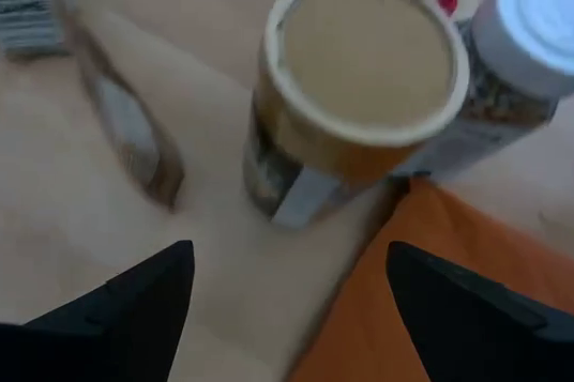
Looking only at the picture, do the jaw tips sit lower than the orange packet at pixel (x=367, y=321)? No.
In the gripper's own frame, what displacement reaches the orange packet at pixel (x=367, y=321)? In the gripper's own frame, the offset from the fingertips to the orange packet at pixel (x=367, y=321) is 4.4 centimetres right, 6.7 centimetres down and 4.7 centimetres forward.
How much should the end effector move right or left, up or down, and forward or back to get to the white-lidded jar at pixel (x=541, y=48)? The gripper-frame move from the fingertips to the white-lidded jar at pixel (x=541, y=48) is 7.7 centimetres right, 6.0 centimetres up and 2.1 centimetres forward.
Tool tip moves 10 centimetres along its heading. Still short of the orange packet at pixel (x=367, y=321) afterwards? no
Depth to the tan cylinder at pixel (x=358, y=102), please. Judging by eye, the tan cylinder at pixel (x=358, y=102) is 9.2 centimetres from the camera.
